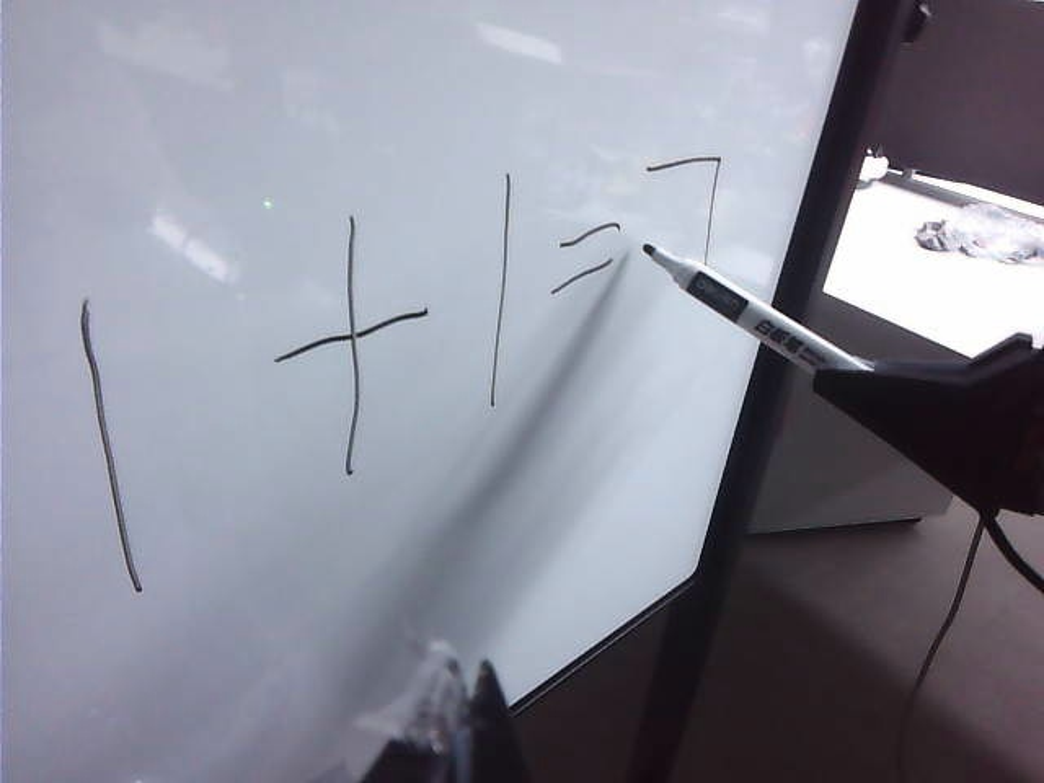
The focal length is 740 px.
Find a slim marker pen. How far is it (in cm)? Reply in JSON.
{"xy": [780, 333], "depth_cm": 33.4}
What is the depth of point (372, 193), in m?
0.253
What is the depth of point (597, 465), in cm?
43.8
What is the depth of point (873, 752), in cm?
126.1
